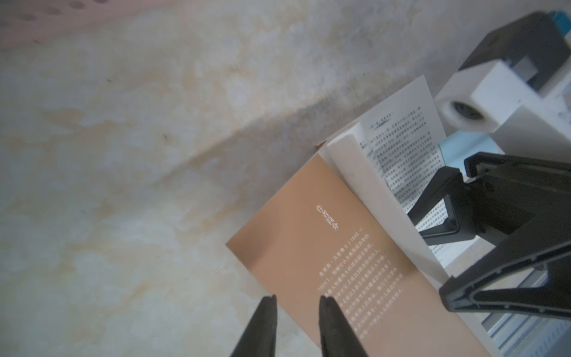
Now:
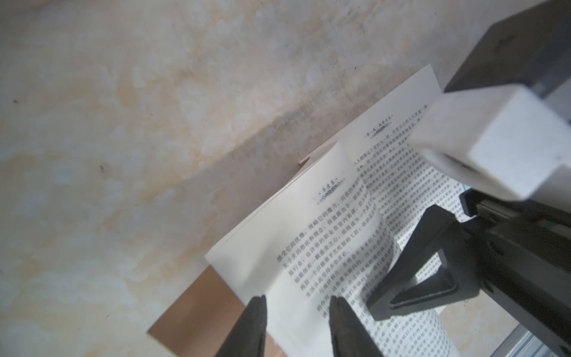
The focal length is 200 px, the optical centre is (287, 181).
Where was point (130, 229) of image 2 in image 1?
[181, 187]
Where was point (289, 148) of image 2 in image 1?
[308, 134]
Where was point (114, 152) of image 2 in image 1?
[175, 125]
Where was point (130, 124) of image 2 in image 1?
[189, 104]
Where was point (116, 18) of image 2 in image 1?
[187, 24]
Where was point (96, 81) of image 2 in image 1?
[168, 70]
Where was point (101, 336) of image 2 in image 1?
[151, 273]
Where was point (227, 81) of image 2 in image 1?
[264, 77]
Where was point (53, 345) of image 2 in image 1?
[114, 275]
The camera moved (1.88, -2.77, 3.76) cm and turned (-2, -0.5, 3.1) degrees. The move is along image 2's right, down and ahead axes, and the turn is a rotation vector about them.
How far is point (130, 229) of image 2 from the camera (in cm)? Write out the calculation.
Match in image 1: (181, 187)
Lens distortion: small
Without the rotation = (181, 187) rotated by (2, 0.5, -3.1) degrees = (184, 186)
Shift in x = 184 - 130 = 54 px
Pixels from centre = 184 - 287 = -103 px
Depth = (focal length * move right - pixels from centre * move ahead) / shift = (200 * 1.88 - (-103) * 3.76) / 54 = (376 - (-387.28)) / 54 = 763.28 / 54 = 14.1 cm
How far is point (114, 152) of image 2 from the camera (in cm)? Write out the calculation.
Match in image 1: (175, 125)
Lens distortion: small
Without the rotation = (175, 125) rotated by (2, 0.5, -3.1) degrees = (173, 124)
Shift in x = 173 - 114 = 59 px
Pixels from centre = 173 - 287 = -114 px
Depth = (focal length * move right - pixels from centre * move ahead) / shift = (200 * 1.88 - (-114) * 3.76) / 59 = (376 - (-428.64)) / 59 = 804.64 / 59 = 13.6 cm
